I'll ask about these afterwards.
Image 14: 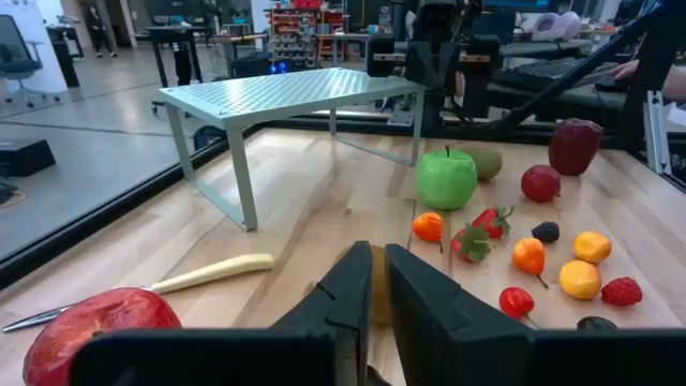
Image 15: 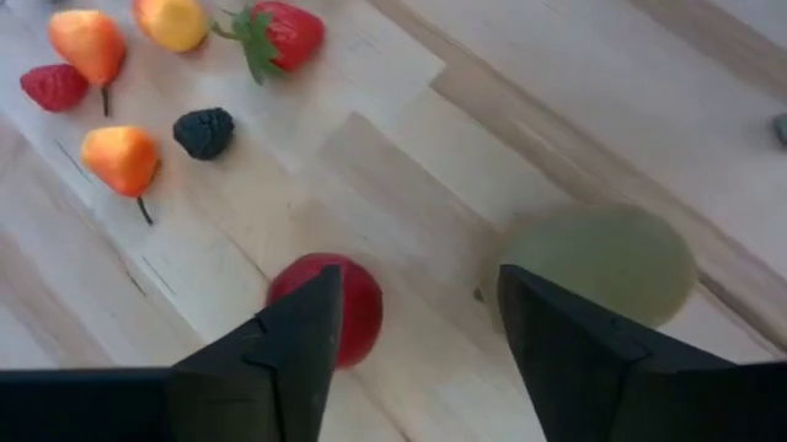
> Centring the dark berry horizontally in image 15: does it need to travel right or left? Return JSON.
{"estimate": "right"}
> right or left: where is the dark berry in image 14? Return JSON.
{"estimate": "right"}
